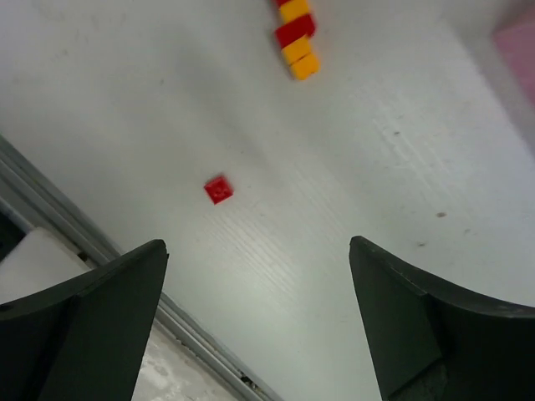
Query: Where's the small red lego seen at [218, 188] relative to the claw, left or right?
Result: left
Query: remaining gripper advance to the small red lego seen at [218, 188] in centimetres?
Result: 8.1 cm
